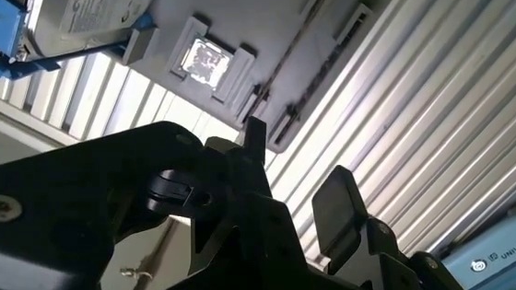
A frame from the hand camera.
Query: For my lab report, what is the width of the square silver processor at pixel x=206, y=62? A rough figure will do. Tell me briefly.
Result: Around 4 cm across.
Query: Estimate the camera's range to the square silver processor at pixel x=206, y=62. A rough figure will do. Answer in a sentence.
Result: It's about 32 cm away.
